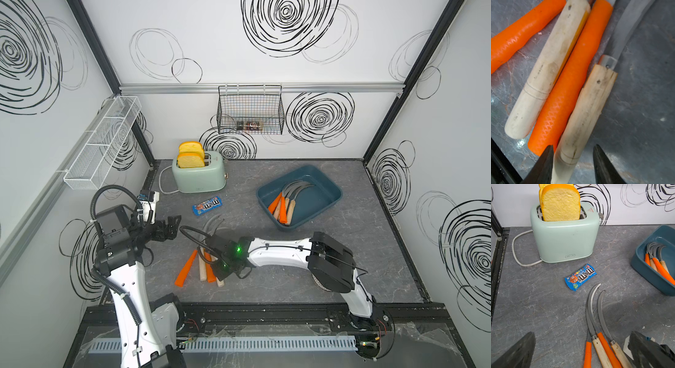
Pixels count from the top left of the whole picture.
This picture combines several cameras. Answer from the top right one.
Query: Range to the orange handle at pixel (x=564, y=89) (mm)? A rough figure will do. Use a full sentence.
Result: Measured from the camera, the orange handle at pixel (x=564, y=89) is 95 millimeters away.
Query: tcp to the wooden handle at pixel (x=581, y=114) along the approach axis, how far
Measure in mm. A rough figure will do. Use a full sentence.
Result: The remaining forward travel before the fingers are even with the wooden handle at pixel (x=581, y=114) is 7 millimeters.
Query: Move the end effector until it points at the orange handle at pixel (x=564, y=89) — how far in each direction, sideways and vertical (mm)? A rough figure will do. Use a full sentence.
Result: The gripper is lined up with the orange handle at pixel (x=564, y=89) once it moves 9 millimeters to the left and 47 millimeters up.
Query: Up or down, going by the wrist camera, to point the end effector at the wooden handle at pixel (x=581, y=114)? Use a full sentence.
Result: In the wrist camera frame, the gripper points at the wooden handle at pixel (x=581, y=114) by going up.
